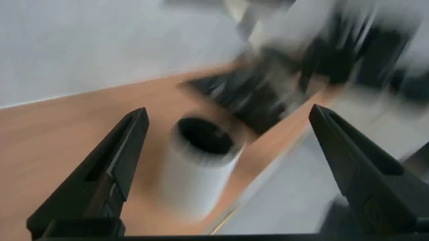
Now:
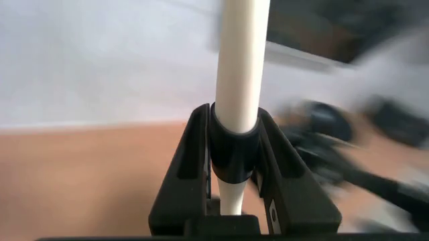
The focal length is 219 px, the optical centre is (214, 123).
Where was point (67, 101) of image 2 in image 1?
[28, 72]
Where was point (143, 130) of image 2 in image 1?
[110, 90]
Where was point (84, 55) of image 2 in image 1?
[35, 20]
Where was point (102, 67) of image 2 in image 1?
[57, 32]
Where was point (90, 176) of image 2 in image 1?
[78, 134]
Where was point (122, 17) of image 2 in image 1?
out of view
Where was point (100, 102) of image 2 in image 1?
[62, 69]
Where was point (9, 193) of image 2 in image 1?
[12, 157]
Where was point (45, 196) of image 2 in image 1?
[45, 154]
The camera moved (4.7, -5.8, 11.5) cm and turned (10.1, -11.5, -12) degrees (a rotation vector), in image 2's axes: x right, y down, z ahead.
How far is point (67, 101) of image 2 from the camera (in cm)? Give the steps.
In image 1: (28, 72)
Lens distortion: small
With the camera's turn undone = (28, 72) rotated by (-10.1, 11.5, 12) degrees = (106, 88)
Shift in x = 106 − 67 = 39 px
Pixels from centre = 106 − 214 = -108 px
Depth = (focal length × move right − pixels from centre × move ahead) ÷ shift = (219 × 4.7 − (-108) × 11.5) ÷ 39 = (1029.3 − (-1242)) ÷ 39 = 2271.3 ÷ 39 = 58.2 cm
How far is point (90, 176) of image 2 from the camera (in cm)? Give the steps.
In image 1: (78, 134)
Lens distortion: small
With the camera's turn undone = (78, 134) rotated by (-10.1, 11.5, 12) degrees = (128, 148)
Shift in x = 128 − 90 = 38 px
Pixels from centre = 128 − 214 = -86 px
Depth = (focal length × move right − pixels from centre × move ahead) ÷ shift = (219 × 4.7 − (-86) × 11.5) ÷ 38 = (1029.3 − (-989)) ÷ 38 = 2018.3 ÷ 38 = 53.1 cm
